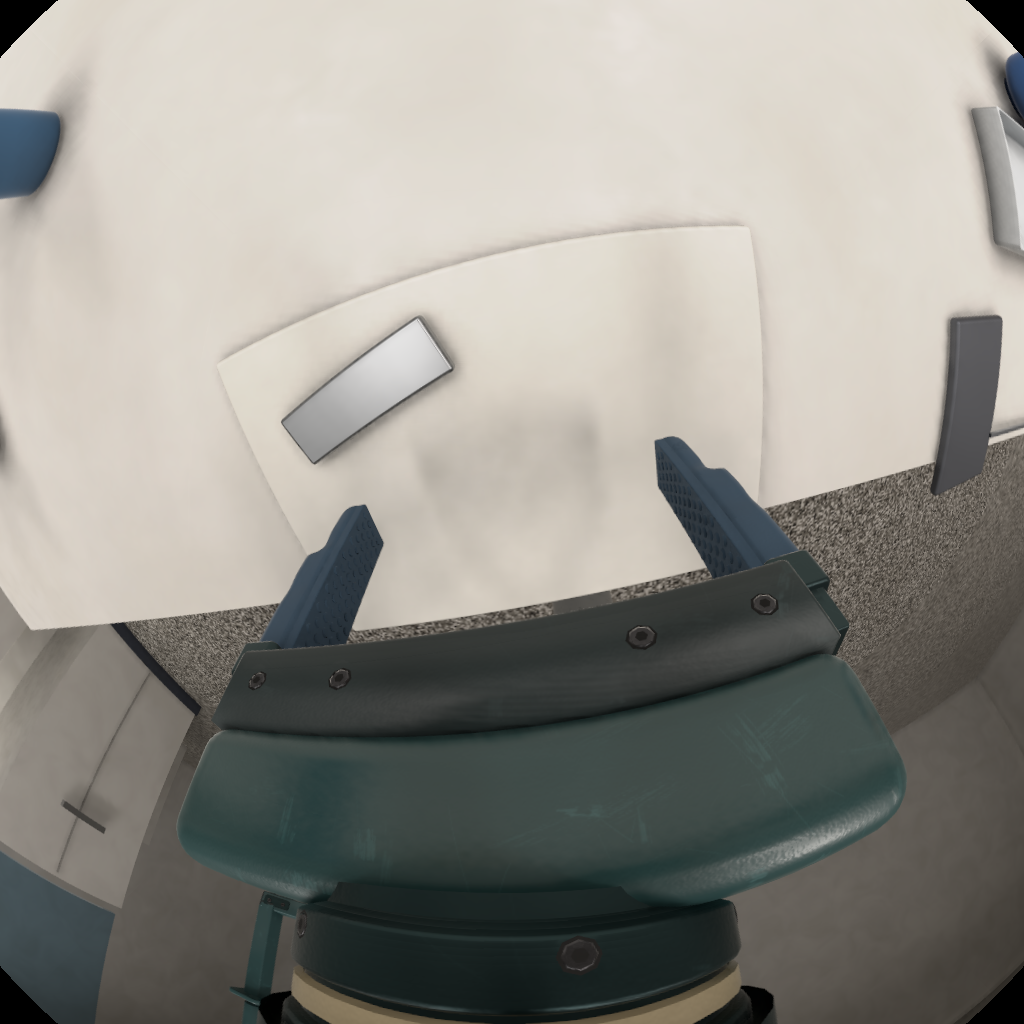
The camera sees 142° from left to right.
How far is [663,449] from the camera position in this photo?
5.23 inches

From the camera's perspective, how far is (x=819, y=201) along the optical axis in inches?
5.11

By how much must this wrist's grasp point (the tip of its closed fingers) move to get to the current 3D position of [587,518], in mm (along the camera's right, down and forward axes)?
(42, 10, 70)

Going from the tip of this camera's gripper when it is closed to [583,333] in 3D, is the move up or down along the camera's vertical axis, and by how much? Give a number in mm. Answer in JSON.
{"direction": "up", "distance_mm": 73}

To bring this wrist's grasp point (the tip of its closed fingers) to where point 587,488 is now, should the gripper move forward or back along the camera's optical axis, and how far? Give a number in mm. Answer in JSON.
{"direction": "forward", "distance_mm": 60}

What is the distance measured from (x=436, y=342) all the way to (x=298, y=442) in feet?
0.286

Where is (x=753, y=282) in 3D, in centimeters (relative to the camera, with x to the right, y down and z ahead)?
(11.6, -11.0, 15.3)

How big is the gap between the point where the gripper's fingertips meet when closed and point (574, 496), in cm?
7.1

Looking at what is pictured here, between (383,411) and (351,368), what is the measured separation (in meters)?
0.025

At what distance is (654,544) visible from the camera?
233mm

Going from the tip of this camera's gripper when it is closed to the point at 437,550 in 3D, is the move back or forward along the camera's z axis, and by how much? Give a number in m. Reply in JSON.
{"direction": "forward", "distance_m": 0.081}

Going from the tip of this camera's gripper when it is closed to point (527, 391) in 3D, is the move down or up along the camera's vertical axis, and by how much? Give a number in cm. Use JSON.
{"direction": "up", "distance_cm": 4.9}

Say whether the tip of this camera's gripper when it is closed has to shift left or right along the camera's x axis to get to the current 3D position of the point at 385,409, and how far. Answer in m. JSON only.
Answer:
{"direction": "left", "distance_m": 0.058}

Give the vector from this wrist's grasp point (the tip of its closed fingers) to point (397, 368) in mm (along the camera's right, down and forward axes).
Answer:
(-50, -57, 18)

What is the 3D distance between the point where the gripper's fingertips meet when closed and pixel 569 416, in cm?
6.2

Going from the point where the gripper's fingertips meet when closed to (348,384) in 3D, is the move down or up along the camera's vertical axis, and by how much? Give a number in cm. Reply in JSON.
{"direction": "up", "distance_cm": 5.2}

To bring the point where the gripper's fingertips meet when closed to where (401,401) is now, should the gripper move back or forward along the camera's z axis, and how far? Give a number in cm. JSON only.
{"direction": "forward", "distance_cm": 2.7}

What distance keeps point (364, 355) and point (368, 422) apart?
32 millimetres

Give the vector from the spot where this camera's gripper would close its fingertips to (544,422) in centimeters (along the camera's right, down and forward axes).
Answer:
(1.6, -3.6, 4.1)

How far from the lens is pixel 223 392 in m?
0.186
